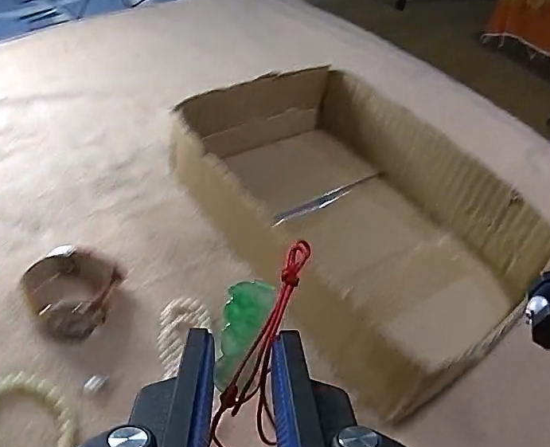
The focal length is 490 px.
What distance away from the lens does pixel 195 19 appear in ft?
2.13

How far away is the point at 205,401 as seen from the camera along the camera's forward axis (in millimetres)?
94

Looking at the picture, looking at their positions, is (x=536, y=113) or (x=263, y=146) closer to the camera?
(x=263, y=146)

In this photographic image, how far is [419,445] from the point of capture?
24.7 cm

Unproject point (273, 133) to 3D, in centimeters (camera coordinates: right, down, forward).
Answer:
(-0.1, -7.7, 41.9)

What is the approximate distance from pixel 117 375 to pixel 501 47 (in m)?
1.90

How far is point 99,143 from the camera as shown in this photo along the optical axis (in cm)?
41.0

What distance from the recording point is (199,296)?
303mm

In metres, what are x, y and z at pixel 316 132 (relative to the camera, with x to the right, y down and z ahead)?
(0.038, -0.083, 0.443)

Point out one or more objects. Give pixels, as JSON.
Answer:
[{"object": "green pendant", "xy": [243, 315]}]

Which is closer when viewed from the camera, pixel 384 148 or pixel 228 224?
pixel 228 224

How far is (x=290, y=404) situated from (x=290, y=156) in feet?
1.09

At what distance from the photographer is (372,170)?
41.3cm

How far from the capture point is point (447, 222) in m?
0.38

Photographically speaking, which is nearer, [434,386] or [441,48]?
[434,386]

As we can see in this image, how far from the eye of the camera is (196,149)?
31.3 centimetres

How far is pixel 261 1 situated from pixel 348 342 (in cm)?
63.9

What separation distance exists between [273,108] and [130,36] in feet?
0.96
